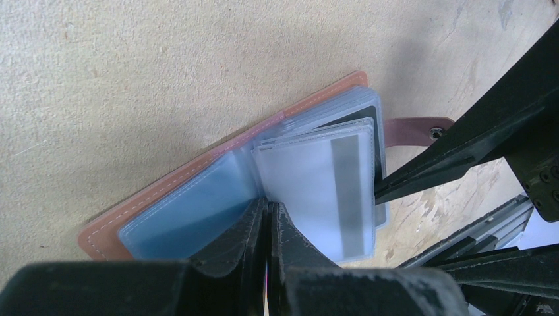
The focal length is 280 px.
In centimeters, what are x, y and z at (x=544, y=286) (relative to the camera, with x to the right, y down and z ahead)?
(9.6, 4.7, 10.4)

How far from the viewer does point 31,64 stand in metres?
0.084

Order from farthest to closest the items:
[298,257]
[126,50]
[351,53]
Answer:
[351,53]
[126,50]
[298,257]

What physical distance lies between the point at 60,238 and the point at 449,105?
0.909 feet

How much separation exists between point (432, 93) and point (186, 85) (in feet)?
0.627

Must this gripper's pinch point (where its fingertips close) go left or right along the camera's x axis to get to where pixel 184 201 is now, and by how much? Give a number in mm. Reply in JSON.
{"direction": "left", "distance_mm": 35}

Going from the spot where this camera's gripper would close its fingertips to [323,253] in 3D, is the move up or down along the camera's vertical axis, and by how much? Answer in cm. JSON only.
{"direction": "down", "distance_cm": 3.0}

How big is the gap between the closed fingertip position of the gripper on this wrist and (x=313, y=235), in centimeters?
3.1

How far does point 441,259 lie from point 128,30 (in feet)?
1.315

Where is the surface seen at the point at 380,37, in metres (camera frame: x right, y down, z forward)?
(0.057, -0.073, 0.167)

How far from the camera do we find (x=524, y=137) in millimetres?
138

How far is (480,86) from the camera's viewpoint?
0.873 ft

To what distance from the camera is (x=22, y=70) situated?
8.3 cm

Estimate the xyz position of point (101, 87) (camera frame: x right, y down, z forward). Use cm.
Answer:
(-6.3, -2.5, 9.6)

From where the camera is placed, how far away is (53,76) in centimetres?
8.8

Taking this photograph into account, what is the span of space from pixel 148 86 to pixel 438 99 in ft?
0.709

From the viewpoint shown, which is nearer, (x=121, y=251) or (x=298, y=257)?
(x=298, y=257)

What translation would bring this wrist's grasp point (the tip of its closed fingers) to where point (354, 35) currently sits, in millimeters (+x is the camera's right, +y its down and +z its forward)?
(47, -93, 7)

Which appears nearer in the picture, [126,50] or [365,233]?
[126,50]

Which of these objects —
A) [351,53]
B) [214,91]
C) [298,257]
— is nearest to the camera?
[298,257]

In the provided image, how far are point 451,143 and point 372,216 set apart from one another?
5.4cm

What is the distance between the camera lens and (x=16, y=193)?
92mm

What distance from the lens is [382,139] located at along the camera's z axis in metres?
0.148

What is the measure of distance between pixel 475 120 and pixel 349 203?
68mm

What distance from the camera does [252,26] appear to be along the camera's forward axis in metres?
0.120

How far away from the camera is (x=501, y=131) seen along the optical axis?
117 millimetres

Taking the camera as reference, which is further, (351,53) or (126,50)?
(351,53)
